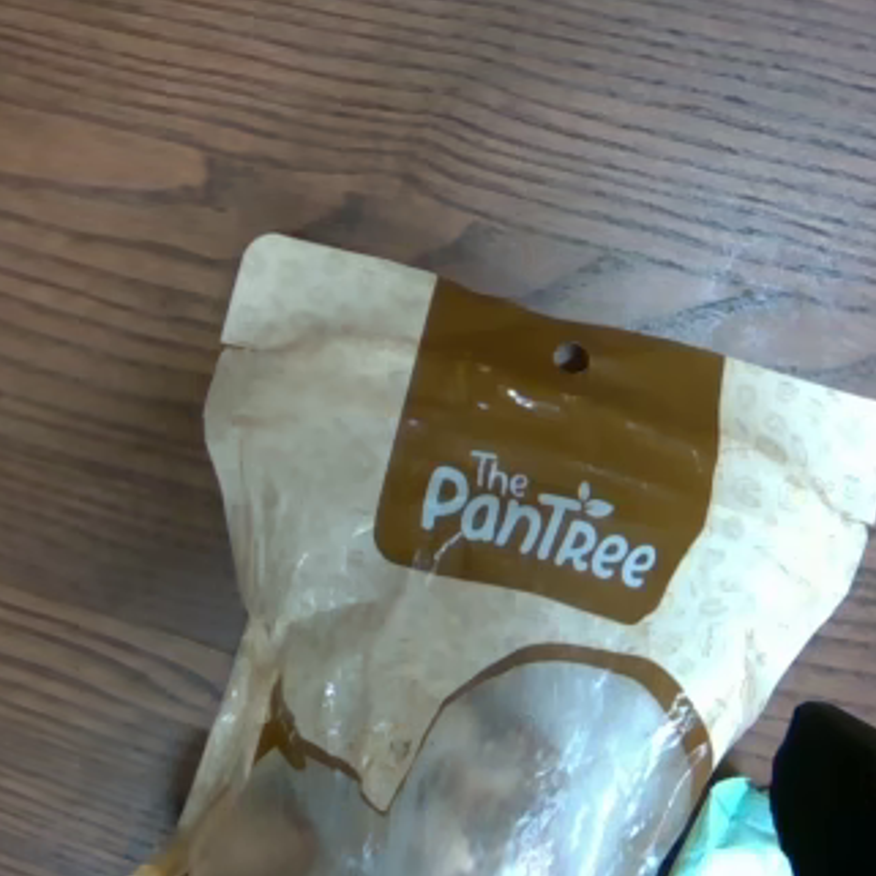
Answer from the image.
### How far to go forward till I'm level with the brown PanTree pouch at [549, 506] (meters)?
around 0.086 m

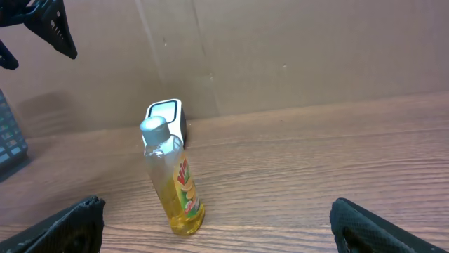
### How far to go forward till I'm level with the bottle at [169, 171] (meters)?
around 0.149 m

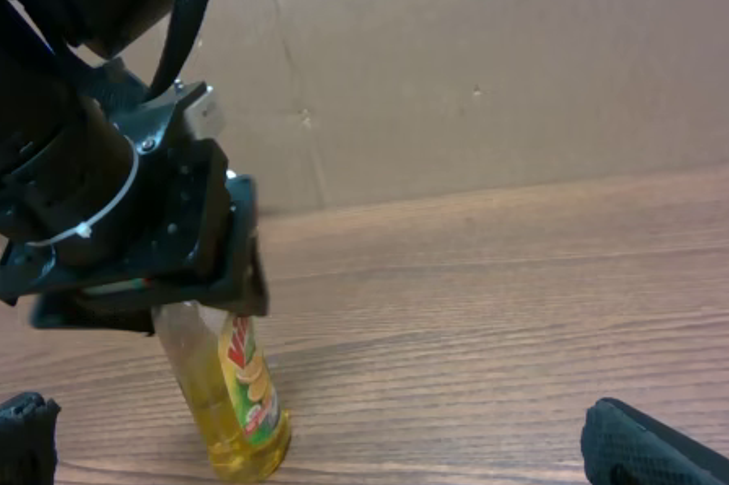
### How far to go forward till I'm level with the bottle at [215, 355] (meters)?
around 0.150 m

